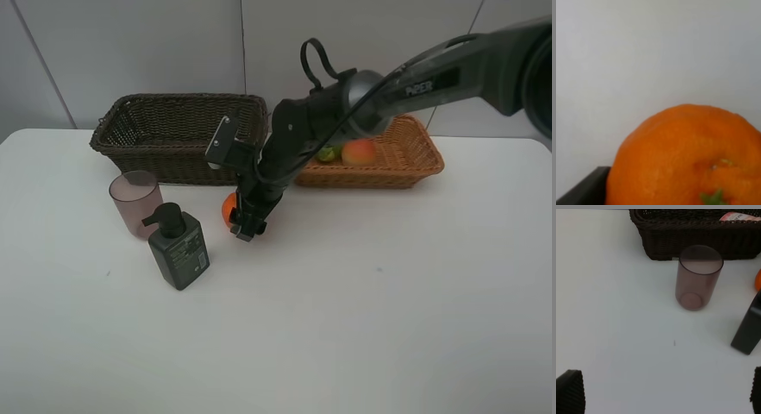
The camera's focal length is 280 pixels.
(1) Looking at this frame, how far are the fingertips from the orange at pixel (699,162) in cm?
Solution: ~2.8 centimeters
